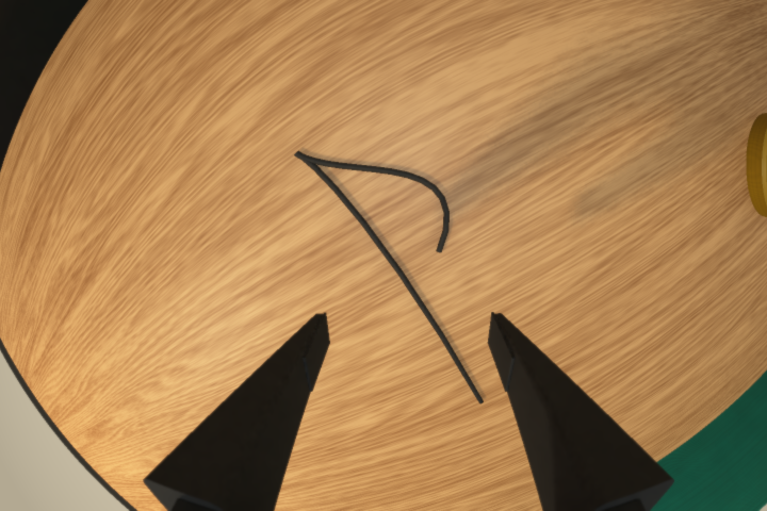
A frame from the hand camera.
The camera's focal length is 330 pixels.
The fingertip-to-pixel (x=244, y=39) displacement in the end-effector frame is 4 in to the left, 5 in up and 2 in forward.
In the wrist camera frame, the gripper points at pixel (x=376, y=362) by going down.
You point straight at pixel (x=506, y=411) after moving 3 in to the right and 4 in down.
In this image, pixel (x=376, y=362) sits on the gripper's left.
